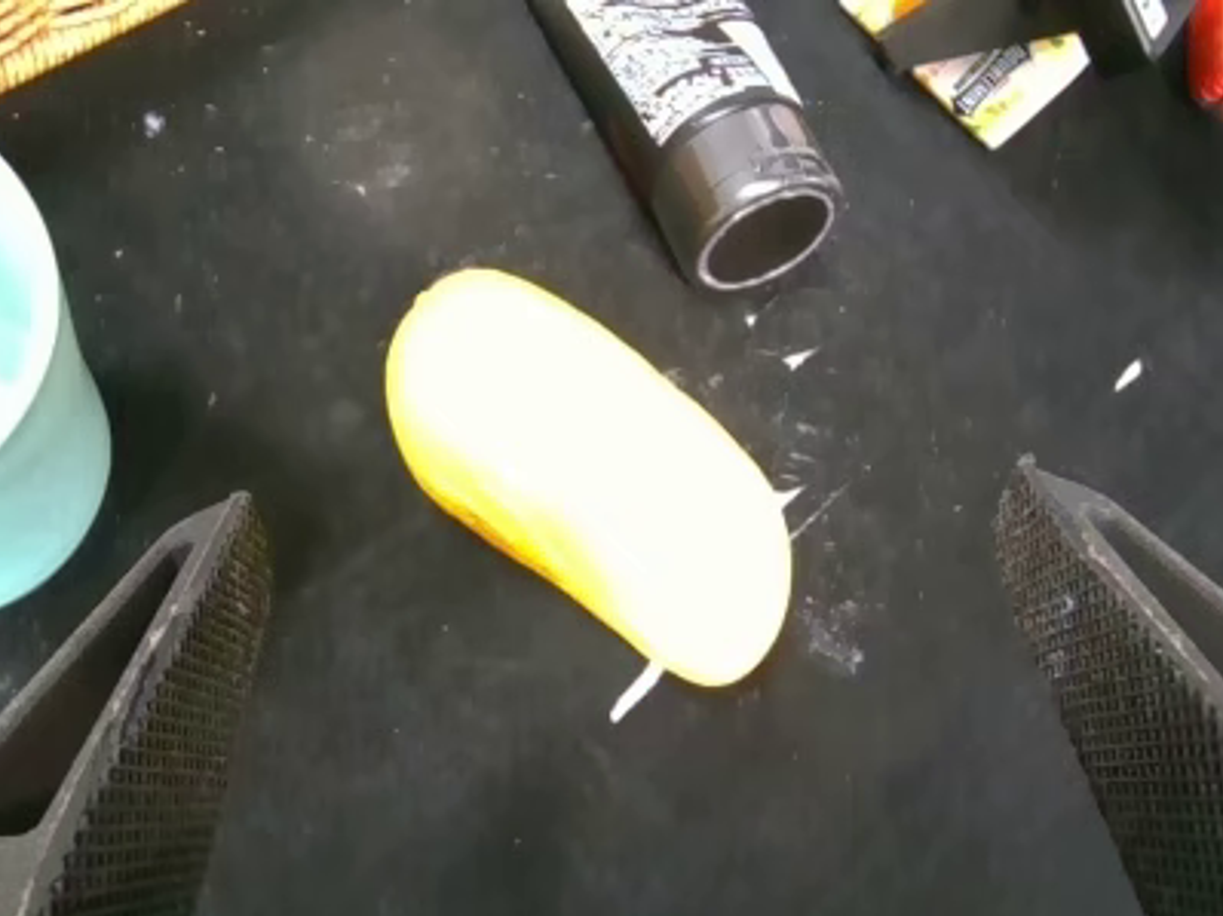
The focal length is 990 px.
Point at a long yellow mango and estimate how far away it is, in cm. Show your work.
Pixel: (586, 476)
Opposite edges: (400, 328), (787, 609)
Apparent size = sqrt((787 - 400)^2 + (609 - 328)^2) = 478 px
Physical size: about 11.5 cm
Distance from the camera = focal length * physical size / apparent size = 990 * 11.5 / 478 = 23.8 cm
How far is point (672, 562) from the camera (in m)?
0.232
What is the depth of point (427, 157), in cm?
28.5
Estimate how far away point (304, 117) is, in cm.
27.8
